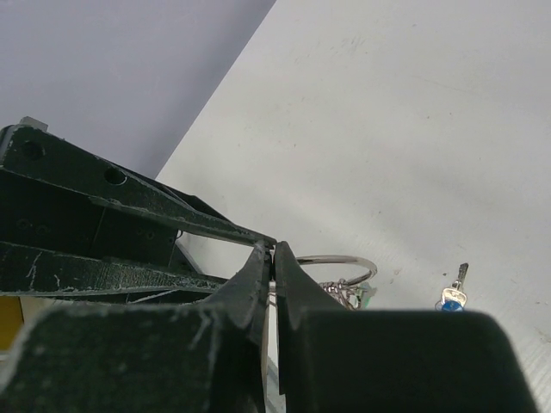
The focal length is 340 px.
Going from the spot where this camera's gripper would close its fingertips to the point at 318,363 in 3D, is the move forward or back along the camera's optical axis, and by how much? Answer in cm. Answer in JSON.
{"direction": "back", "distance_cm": 11.7}

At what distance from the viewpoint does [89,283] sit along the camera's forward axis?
5.65 inches

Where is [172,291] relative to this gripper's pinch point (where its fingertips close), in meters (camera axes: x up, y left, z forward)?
(-0.023, 0.050, 0.015)

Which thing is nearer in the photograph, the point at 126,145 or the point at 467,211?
the point at 467,211

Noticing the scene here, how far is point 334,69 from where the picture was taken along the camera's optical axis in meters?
0.57

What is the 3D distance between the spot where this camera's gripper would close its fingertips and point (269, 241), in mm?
4

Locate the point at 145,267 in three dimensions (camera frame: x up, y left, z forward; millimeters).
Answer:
(-26, 59, 151)

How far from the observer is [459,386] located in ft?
0.10

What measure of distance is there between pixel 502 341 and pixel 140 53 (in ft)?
2.54

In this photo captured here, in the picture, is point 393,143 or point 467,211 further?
point 393,143

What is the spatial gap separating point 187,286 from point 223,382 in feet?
0.41

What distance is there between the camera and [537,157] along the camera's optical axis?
366 millimetres

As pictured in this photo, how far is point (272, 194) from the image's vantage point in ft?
1.83

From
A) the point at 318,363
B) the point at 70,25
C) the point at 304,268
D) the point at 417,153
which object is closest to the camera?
the point at 318,363

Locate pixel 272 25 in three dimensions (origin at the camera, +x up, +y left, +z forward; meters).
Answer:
(0.389, 0.009, 0.704)

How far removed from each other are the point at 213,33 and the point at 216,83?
0.11 m

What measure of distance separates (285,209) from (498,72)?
1.110 ft

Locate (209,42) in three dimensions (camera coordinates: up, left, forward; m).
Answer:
(0.371, 0.150, 0.742)

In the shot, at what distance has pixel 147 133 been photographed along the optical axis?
76.2 centimetres

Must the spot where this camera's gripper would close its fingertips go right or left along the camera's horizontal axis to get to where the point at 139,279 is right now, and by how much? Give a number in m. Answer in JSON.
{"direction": "left", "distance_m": 0.060}

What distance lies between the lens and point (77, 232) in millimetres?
154

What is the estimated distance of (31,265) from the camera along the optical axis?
136 millimetres

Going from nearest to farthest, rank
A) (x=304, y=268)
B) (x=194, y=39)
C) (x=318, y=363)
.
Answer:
(x=318, y=363) < (x=304, y=268) < (x=194, y=39)

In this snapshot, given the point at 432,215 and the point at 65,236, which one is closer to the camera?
the point at 65,236

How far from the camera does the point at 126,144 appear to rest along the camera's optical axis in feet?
2.44

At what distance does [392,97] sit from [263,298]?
47.8cm

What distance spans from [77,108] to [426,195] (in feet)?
2.13
